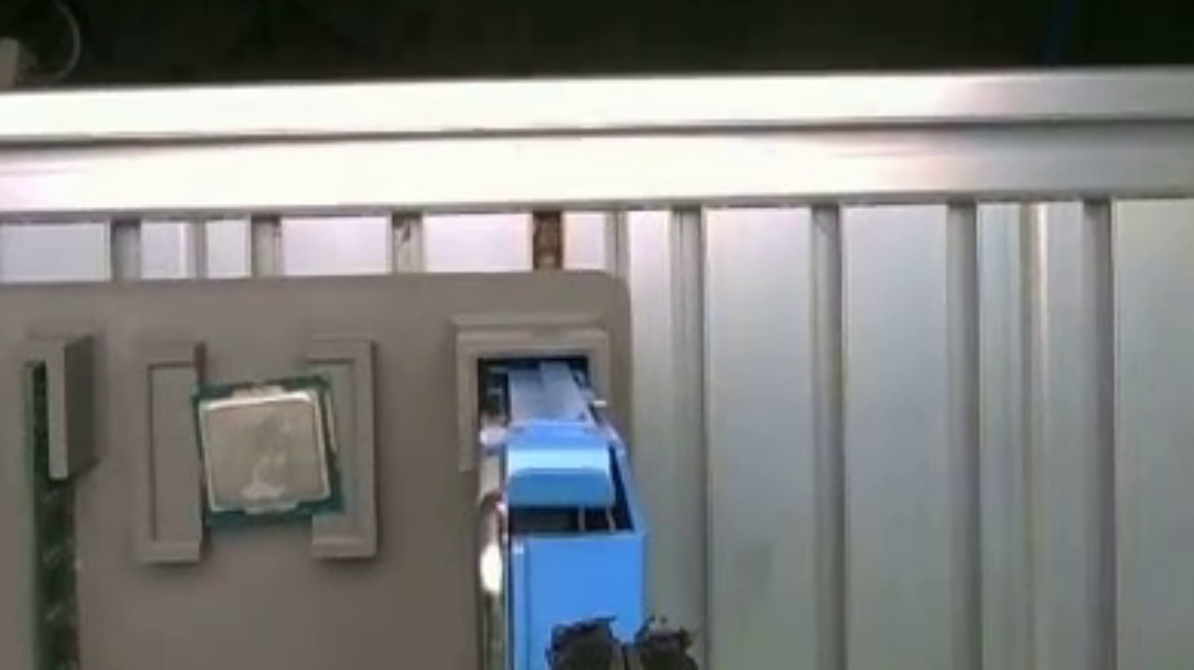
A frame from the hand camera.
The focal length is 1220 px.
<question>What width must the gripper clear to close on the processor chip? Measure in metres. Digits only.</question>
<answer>0.035</answer>
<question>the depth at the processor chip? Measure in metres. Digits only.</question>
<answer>0.320</answer>
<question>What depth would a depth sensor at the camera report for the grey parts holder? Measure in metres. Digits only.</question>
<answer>0.332</answer>
